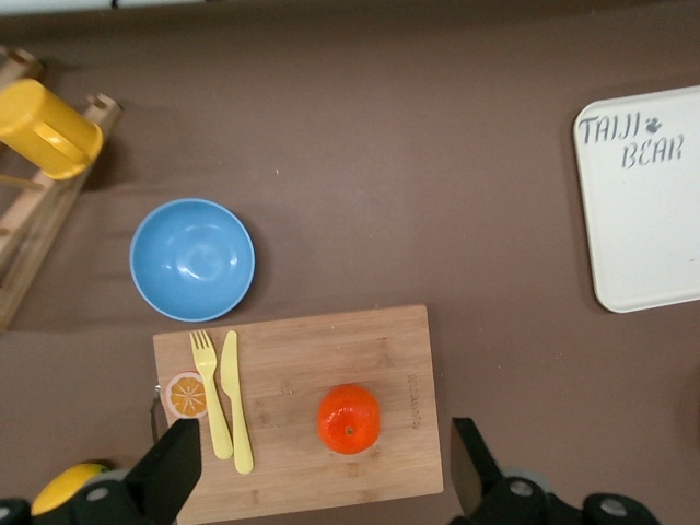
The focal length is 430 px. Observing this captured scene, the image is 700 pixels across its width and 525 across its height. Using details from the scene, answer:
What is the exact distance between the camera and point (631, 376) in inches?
21.43

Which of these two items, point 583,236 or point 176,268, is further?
point 583,236

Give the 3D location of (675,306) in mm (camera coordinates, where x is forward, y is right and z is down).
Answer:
(544, 417, 51)

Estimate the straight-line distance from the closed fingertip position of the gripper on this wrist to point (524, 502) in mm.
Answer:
83

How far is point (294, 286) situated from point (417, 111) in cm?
26.2

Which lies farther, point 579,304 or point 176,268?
point 579,304

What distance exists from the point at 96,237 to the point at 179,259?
11.0 centimetres

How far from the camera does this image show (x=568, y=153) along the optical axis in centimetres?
53.0

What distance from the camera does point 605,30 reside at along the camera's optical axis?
20.69 inches

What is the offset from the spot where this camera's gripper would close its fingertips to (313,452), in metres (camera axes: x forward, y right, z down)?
(0.350, -0.039, 0.163)

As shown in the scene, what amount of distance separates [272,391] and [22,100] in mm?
389

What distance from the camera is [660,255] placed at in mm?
539

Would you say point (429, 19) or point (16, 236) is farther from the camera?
point (429, 19)

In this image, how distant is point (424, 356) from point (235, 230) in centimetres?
26.9

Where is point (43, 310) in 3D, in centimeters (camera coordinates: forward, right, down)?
(50.9, -37.6, 5.2)

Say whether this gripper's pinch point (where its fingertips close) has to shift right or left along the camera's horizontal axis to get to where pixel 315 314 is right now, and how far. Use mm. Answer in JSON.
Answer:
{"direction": "left", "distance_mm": 36}

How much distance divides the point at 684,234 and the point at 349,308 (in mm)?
440

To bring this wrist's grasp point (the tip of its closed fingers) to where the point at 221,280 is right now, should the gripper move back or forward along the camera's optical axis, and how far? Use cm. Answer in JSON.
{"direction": "forward", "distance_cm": 33.7}

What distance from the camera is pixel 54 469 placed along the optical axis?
51.6 centimetres

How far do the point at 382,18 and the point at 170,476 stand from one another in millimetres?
541

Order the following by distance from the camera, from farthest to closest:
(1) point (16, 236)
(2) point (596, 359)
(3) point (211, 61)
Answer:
(2) point (596, 359), (3) point (211, 61), (1) point (16, 236)

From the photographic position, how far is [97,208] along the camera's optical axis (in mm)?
507

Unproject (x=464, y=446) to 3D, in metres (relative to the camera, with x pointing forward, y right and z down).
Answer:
(0.128, 0.034, 0.055)

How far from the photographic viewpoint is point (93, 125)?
1.467ft

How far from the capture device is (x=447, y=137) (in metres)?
0.52

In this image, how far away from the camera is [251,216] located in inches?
20.30

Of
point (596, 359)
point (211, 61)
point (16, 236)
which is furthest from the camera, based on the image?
point (596, 359)
